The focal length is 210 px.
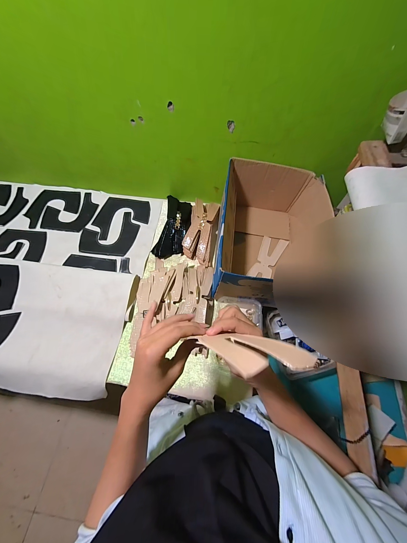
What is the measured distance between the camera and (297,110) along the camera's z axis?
18.52 inches

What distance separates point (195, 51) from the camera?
0.42m

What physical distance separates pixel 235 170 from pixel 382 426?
0.81 meters

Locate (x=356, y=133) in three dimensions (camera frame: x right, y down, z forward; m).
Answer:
(0.360, -0.325, 0.501)

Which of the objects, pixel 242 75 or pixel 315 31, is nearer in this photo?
pixel 315 31

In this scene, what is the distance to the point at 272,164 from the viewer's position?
59.9cm

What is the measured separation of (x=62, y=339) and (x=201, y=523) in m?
0.54

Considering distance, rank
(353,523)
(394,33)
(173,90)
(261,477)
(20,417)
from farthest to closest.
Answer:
1. (20,417)
2. (173,90)
3. (394,33)
4. (261,477)
5. (353,523)

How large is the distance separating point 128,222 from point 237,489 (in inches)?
28.52

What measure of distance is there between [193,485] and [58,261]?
0.69 metres

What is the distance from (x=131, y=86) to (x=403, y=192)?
601 mm

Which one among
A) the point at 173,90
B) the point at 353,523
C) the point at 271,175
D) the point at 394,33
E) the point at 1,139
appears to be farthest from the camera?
the point at 1,139

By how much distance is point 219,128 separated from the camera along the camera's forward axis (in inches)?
21.40

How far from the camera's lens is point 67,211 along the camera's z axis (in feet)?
2.53

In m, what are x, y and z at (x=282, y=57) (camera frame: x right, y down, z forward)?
(0.147, -0.398, 0.395)

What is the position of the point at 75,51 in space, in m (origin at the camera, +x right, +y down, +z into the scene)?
(-0.274, -0.472, 0.455)

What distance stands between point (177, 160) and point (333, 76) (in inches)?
16.07

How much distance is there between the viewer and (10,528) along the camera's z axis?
963 millimetres

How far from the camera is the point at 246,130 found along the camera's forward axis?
1.744 feet

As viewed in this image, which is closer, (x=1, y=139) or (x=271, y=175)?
(x=271, y=175)

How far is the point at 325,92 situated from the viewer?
44.2 cm

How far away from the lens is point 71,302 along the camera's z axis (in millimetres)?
598
